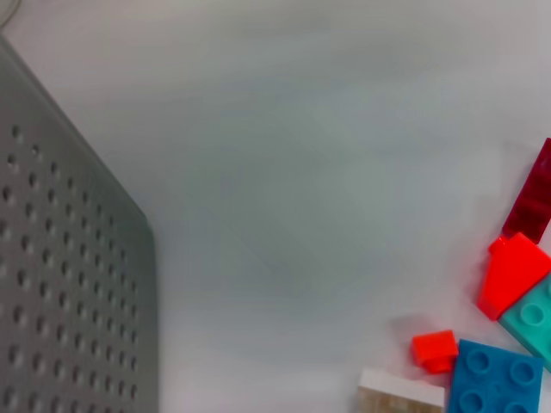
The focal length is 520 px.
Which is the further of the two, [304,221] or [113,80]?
[113,80]

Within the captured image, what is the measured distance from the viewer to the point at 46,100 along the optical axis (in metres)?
0.17

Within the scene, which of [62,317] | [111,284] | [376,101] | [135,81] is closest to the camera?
[62,317]

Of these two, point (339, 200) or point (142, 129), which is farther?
point (142, 129)

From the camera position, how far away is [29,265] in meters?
0.14

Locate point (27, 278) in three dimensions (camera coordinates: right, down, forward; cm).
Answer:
(-6.5, 1.8, 14.2)

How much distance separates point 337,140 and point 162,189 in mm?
94

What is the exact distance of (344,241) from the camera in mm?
243

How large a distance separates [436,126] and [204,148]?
0.12m

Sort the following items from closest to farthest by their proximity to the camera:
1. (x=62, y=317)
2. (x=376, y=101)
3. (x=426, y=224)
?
1. (x=62, y=317)
2. (x=426, y=224)
3. (x=376, y=101)

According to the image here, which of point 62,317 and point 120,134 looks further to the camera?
point 120,134

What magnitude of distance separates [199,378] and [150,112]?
0.497 feet

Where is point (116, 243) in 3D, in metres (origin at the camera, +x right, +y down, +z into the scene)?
(-0.059, 0.013, 0.204)

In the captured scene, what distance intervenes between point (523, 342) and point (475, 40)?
15.8 cm

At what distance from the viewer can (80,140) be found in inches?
7.59

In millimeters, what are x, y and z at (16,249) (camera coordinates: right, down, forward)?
(-66, 10, 139)

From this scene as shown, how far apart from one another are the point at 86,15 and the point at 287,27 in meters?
0.14

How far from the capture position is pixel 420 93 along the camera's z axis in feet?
0.89

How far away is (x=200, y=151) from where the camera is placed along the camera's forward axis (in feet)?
0.92

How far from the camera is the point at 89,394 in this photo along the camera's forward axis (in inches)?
6.41

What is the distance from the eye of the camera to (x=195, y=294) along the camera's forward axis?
246 millimetres

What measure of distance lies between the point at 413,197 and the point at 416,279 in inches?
1.57

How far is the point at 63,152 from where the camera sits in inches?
6.87
